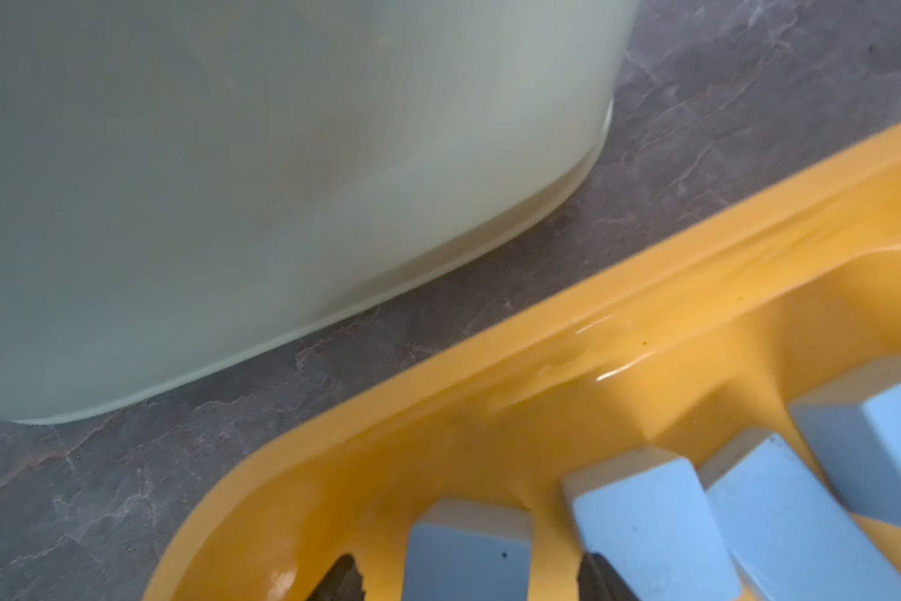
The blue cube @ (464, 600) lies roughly 1.1 cm from the fingertips.
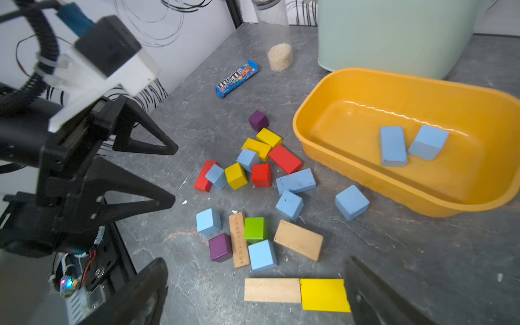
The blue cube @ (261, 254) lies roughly 16.5 cm from the fingertips.
